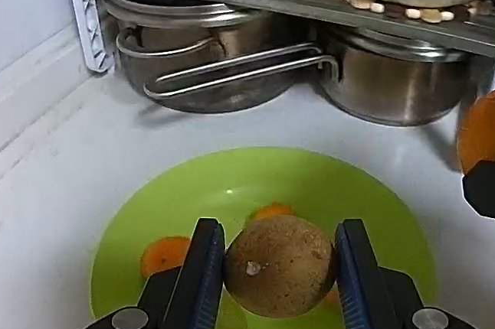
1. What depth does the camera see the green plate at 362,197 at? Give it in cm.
33.7 centimeters
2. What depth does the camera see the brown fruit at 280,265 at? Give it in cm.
10.7 centimeters
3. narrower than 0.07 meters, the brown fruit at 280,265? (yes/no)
yes
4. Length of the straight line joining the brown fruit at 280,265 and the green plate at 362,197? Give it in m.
0.239 meters
